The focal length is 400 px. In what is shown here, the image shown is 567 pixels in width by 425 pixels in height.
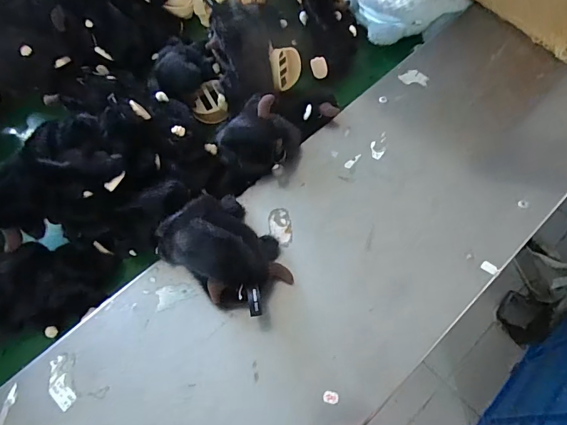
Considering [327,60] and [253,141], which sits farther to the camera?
[327,60]

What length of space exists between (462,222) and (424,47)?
0.245m

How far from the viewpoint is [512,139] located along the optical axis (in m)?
0.438

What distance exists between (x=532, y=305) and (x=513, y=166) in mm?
766

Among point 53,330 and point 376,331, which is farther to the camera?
point 53,330

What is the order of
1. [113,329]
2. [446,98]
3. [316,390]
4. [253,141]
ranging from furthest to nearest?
[446,98]
[253,141]
[113,329]
[316,390]

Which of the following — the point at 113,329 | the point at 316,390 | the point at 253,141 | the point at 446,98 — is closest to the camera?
the point at 316,390

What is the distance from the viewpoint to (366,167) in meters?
0.435

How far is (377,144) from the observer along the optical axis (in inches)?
17.55

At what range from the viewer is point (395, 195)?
417 mm

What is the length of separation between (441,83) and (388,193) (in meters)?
0.167

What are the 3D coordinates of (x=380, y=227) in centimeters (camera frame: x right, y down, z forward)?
(9.8, 1.5, 40.4)

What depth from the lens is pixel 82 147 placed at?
38.9 centimetres

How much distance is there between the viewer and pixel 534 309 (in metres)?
1.010

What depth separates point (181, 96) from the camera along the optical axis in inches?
19.34

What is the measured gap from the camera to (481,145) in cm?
44.0

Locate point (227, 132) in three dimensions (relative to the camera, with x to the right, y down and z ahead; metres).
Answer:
(-0.059, -0.084, 0.427)

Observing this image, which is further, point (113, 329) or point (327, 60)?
point (327, 60)

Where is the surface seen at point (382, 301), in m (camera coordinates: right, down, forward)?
(0.092, 0.082, 0.372)

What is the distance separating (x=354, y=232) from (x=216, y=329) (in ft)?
0.529

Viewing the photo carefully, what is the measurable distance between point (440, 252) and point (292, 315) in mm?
154

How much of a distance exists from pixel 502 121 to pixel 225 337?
1.247ft

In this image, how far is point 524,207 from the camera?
15.54 inches
